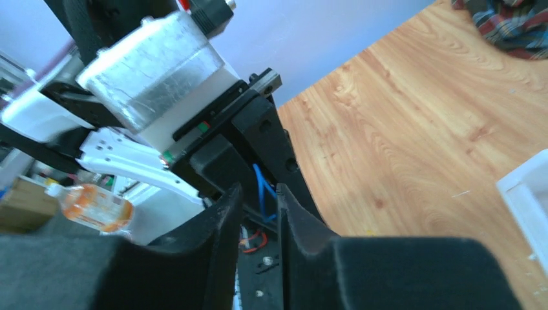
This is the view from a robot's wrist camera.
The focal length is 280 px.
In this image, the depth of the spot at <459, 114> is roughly 42.1 cm.
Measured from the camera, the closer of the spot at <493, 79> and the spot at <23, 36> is the spot at <493, 79>.
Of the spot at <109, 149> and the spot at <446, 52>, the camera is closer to the spot at <109, 149>.
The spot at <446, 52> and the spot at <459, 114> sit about 14.5 cm from each other.
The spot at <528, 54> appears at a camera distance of 40.4 cm.
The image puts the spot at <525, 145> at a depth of 35.2 cm.
